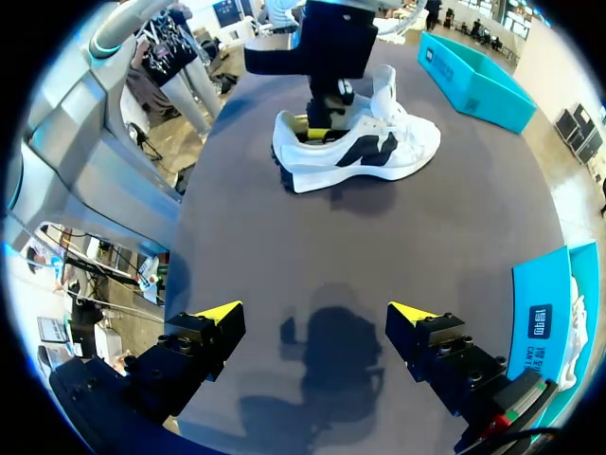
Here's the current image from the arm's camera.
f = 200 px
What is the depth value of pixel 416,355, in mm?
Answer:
Roughly 71 mm
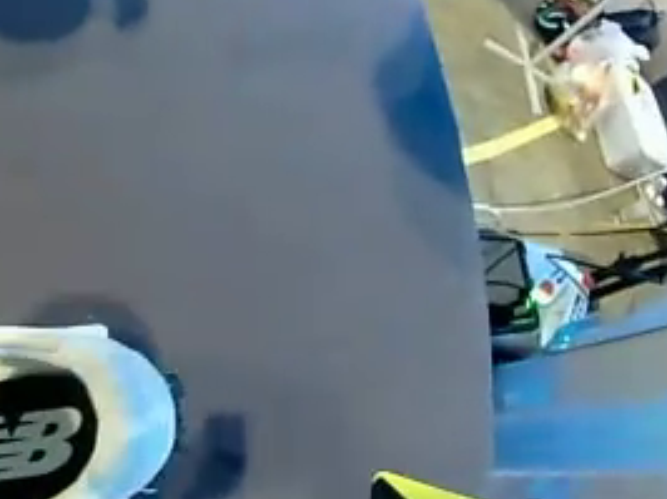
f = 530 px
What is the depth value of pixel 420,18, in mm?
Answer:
Roughly 429 mm
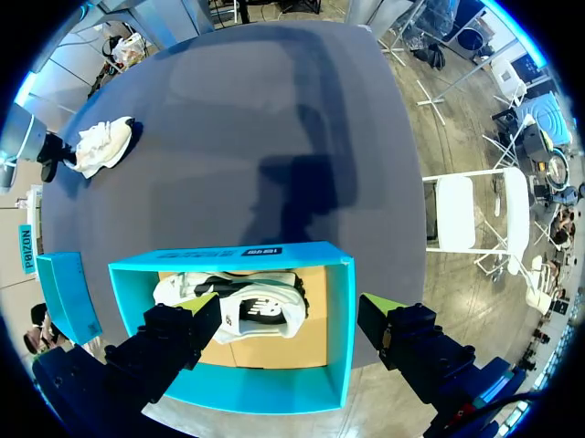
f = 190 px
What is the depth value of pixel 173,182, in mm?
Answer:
Roughly 341 mm
